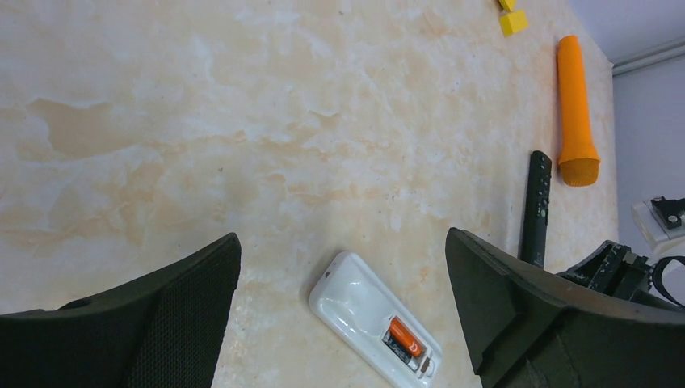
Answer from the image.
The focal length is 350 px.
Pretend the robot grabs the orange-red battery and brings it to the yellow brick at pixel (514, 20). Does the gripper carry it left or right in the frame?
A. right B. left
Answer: A
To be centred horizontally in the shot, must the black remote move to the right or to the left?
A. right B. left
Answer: B
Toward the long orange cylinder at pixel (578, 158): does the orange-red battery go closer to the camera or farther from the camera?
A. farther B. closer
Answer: A
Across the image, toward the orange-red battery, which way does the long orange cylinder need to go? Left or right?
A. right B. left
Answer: B
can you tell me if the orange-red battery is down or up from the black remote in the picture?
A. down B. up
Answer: A
